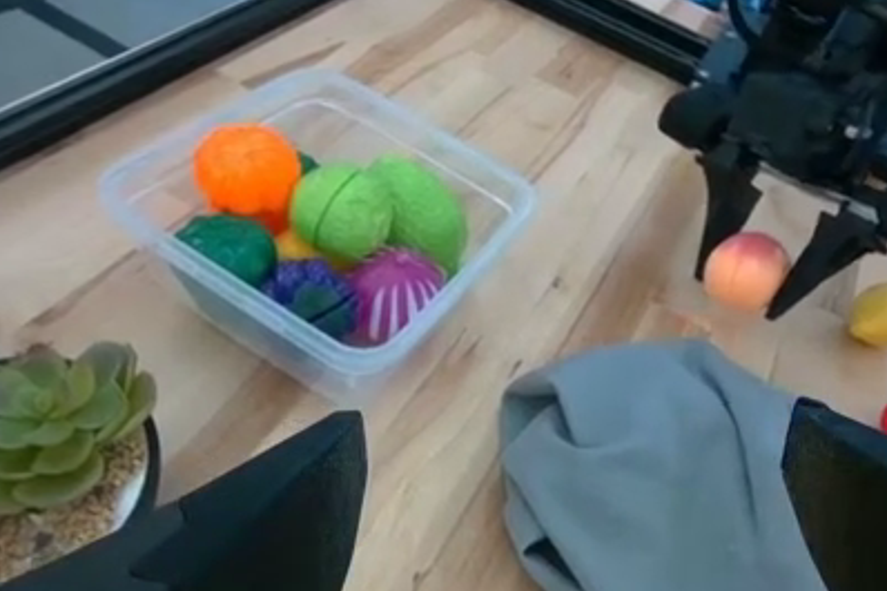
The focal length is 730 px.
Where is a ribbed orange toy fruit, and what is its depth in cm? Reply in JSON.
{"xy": [246, 157], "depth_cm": 36.1}
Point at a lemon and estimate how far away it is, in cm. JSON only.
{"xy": [885, 315], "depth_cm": 47.6}
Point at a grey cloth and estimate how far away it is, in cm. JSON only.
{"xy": [654, 527], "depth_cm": 32.0}
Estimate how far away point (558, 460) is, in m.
0.325
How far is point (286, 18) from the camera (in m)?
0.580
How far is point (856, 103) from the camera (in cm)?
38.0
